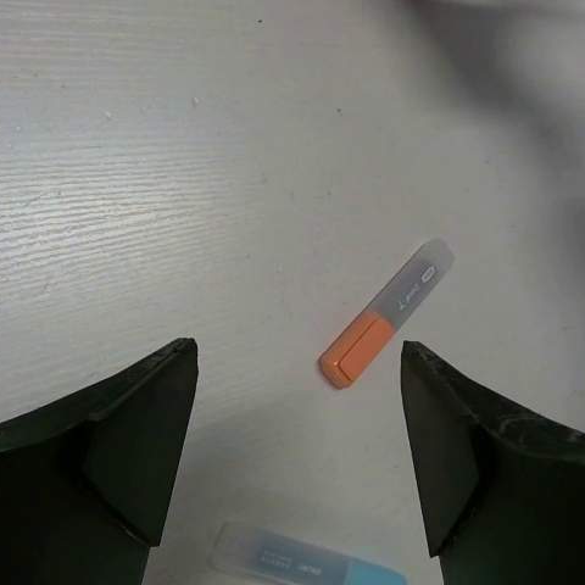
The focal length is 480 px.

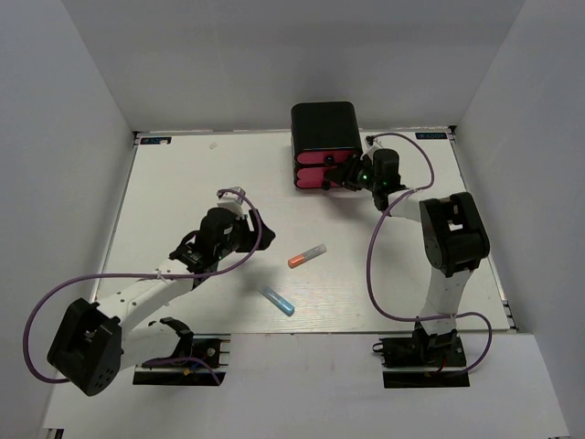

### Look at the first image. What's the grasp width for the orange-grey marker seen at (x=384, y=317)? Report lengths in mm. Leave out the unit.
25

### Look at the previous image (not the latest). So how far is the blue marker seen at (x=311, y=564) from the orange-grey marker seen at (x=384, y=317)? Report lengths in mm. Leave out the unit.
141

